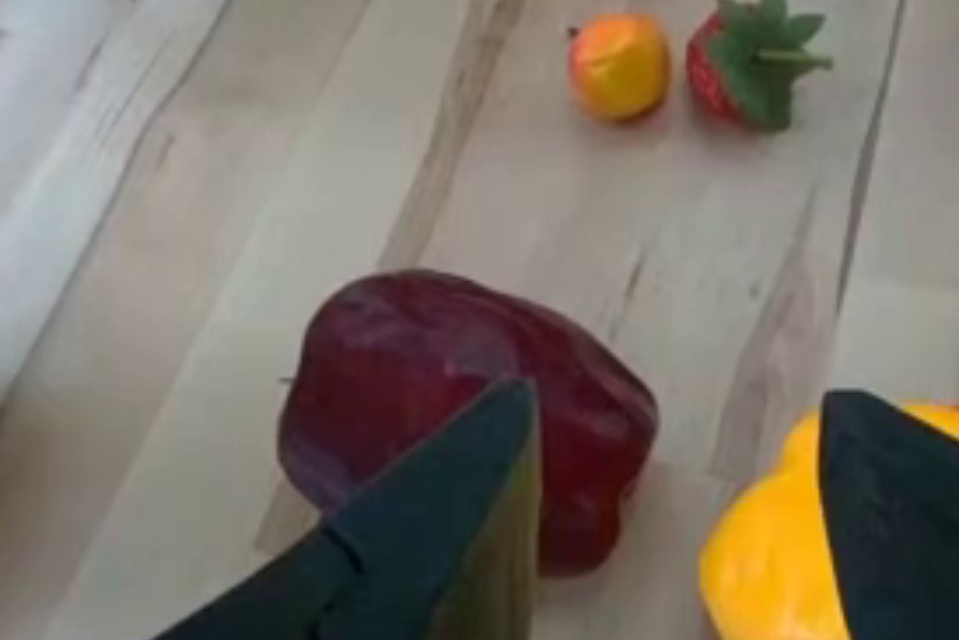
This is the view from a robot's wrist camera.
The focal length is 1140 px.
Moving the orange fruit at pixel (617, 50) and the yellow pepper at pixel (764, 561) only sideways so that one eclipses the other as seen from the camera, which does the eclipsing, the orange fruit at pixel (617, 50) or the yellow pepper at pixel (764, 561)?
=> the yellow pepper
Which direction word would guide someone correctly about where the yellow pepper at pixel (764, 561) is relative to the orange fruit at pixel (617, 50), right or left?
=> right
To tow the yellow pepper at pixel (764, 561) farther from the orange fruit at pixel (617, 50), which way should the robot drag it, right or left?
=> right
